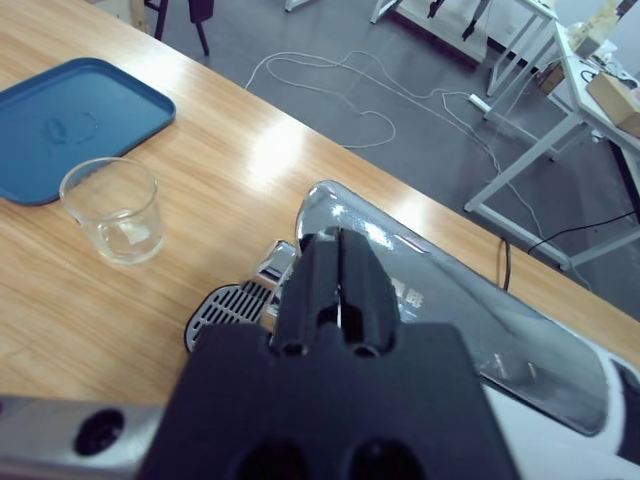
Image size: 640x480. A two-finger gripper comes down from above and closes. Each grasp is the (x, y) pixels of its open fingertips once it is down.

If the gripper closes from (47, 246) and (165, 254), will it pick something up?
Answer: No

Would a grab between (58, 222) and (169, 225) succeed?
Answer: Yes

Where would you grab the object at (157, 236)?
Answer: [[60, 219], [168, 194]]

